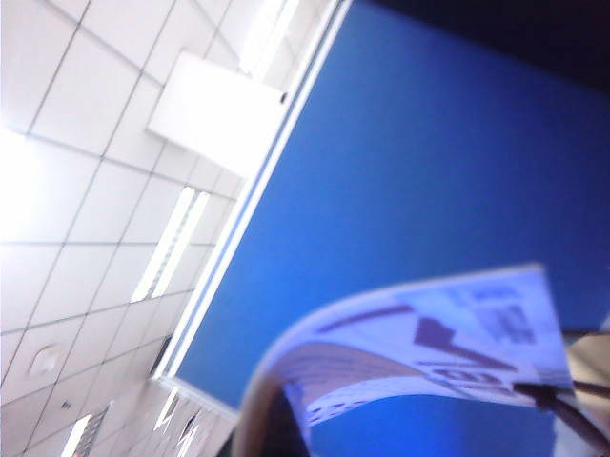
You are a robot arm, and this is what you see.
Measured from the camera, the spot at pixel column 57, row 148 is 2215 millimetres away.
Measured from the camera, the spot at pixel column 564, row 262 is 485 millimetres away.
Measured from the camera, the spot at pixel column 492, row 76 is 504 millimetres away.
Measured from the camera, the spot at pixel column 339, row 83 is 519 millimetres away.
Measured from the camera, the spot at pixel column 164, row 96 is 2797 millimetres away.
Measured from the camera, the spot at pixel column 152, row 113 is 2766 millimetres away.
